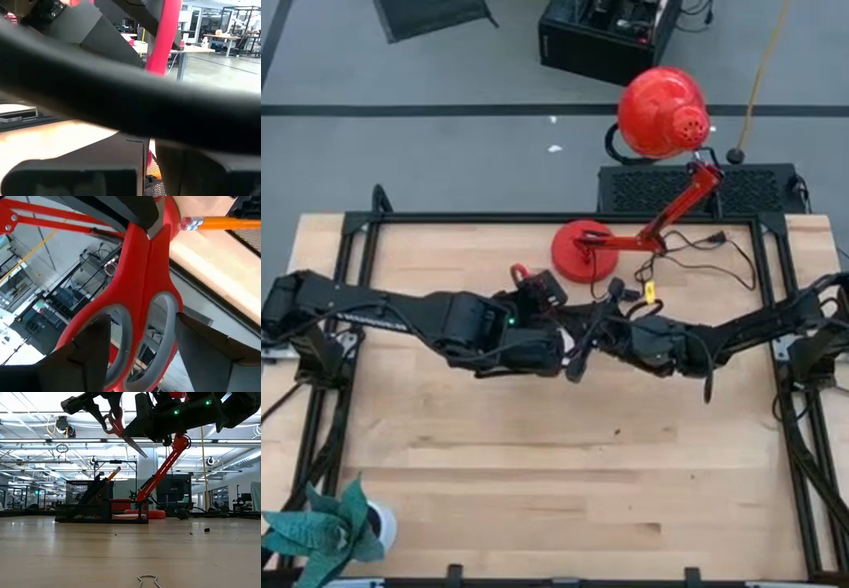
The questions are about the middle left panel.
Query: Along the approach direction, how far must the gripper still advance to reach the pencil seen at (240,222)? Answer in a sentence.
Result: In the gripper's forward direction, the gap from the tips to the pencil seen at (240,222) measures 9.5 cm.
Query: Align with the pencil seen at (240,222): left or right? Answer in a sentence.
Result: Aligning the TCP with the pencil seen at (240,222) requires a shift to the right.
